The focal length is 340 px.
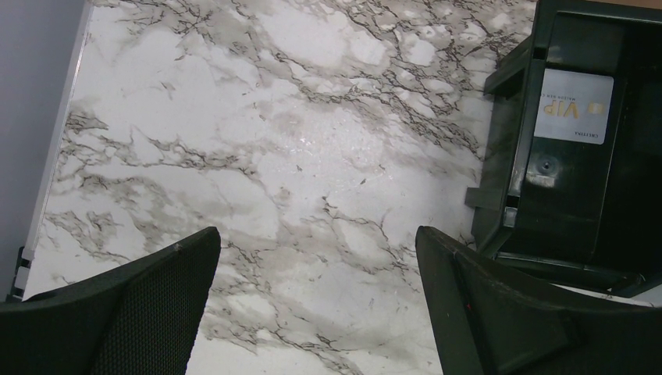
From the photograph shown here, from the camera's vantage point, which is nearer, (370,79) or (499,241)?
(499,241)

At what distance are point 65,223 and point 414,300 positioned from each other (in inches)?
12.64

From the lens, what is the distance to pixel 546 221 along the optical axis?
27.5cm

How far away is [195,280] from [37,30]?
12.80 inches

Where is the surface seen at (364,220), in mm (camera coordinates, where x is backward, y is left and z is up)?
(-287, -25, -24)

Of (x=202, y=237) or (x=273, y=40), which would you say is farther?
(x=273, y=40)

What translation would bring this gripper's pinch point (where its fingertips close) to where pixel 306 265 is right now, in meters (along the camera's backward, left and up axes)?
(-0.143, 0.017, -0.045)

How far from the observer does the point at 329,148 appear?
0.944 ft

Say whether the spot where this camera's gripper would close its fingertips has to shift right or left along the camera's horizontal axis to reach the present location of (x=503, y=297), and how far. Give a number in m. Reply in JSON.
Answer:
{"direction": "right", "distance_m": 0.046}

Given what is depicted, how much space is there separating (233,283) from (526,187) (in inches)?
10.24

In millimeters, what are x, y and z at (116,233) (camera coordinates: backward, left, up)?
(-304, 197, -38)

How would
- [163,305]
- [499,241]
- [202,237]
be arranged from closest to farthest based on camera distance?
[163,305] → [202,237] → [499,241]

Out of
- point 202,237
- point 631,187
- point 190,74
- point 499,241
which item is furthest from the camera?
point 190,74

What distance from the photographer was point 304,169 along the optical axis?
0.951ft

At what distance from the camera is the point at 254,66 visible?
291 millimetres

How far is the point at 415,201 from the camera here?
28.4 centimetres

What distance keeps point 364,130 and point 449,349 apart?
0.203 metres

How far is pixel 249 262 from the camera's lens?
0.295 metres

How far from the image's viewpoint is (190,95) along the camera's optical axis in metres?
0.295

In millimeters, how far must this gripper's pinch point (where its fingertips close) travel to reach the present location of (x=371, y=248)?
147

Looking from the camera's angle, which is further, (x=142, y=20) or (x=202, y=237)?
(x=142, y=20)

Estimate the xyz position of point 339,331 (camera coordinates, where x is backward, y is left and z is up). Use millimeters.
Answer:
(-291, -4, -120)

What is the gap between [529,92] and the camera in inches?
7.80

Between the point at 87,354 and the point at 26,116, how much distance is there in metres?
0.345

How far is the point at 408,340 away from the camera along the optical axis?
0.942ft

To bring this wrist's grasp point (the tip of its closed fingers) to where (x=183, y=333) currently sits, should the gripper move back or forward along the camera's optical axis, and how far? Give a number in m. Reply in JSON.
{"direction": "back", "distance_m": 0.037}

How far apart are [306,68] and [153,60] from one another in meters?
0.137
